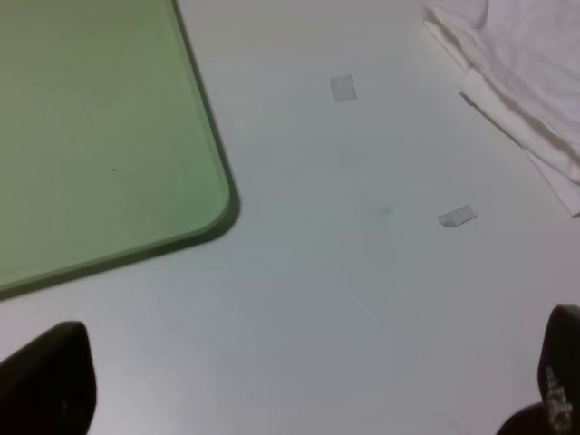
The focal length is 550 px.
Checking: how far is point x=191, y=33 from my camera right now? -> About 0.522m.
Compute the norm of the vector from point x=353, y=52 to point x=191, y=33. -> About 0.154m.
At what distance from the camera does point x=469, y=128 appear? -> About 0.463m.
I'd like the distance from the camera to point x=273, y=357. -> About 0.371m.
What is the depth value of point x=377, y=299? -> About 0.391m.
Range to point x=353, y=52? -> About 0.509m.
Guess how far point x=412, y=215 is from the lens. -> About 0.425m.
